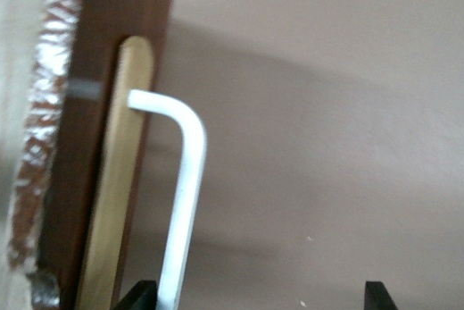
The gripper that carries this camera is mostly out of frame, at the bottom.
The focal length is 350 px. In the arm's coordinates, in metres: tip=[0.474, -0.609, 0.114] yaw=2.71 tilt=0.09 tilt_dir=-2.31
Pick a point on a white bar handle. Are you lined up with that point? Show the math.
White bar handle: pixel (143, 101)
Where the gripper would land: (267, 243)
Offset right in the image: about -0.040 m
Offset up in the image: about 0.087 m
Image right, in the arm's axes = (cos(yaw), sin(yaw)) = (cos(2.71), sin(2.71)) = (-0.908, 0.418)
Image up, in the arm's axes = (-sin(yaw), cos(yaw)) = (-0.418, -0.908)
Move = offset right * image right + offset up * image up = -0.040 * (-0.908, 0.418) + 0.087 * (-0.418, -0.908) = (0.000, -0.096) m
Goal = tip + move = (0.474, -0.609) + (0.000, -0.096) = (0.474, -0.705) m
Length of the move = sqrt(0.000^2 + (-0.096)^2) = 0.096 m
Lined up (within 0.02 m)? 0.096 >= 0.02, so no
